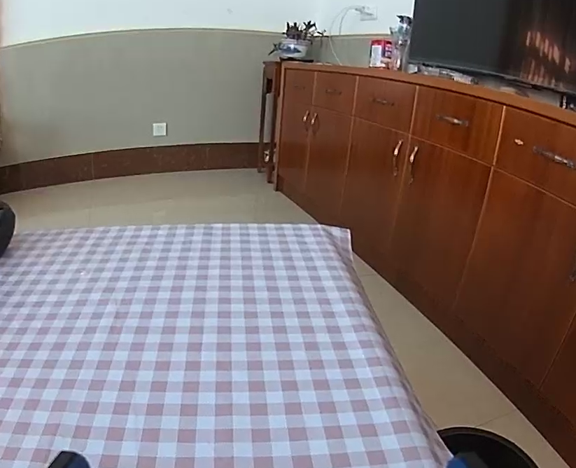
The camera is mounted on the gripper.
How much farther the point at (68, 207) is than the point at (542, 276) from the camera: 1.26m.
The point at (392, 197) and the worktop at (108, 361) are 1.29m apart.
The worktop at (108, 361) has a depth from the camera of 0.37m.
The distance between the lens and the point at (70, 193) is 2.42m.
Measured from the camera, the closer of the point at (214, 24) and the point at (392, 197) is the point at (392, 197).
